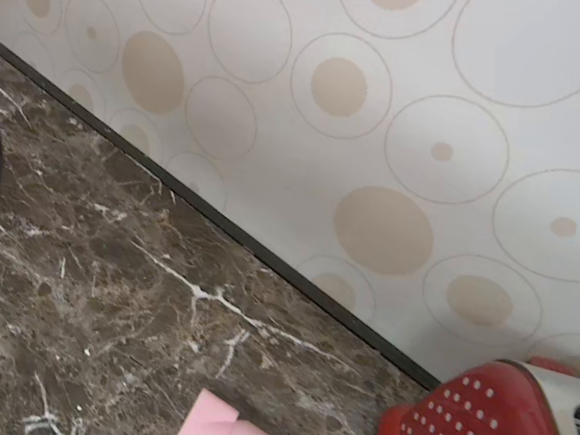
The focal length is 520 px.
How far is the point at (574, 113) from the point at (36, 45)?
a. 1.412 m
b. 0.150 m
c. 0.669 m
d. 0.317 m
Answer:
c
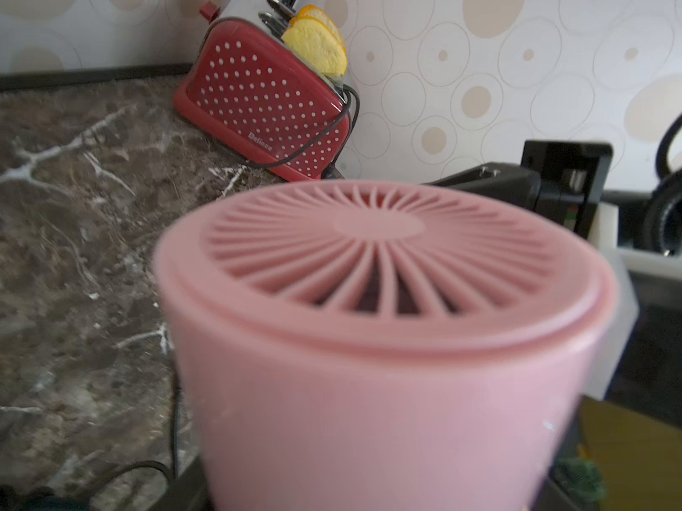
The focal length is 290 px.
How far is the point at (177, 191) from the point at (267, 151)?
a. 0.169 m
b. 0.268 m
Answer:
a
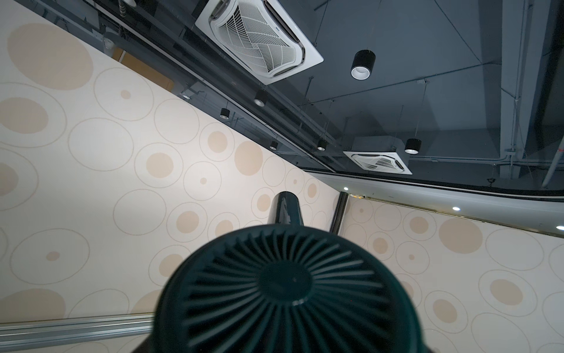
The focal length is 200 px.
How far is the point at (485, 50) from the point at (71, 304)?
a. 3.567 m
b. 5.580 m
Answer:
a
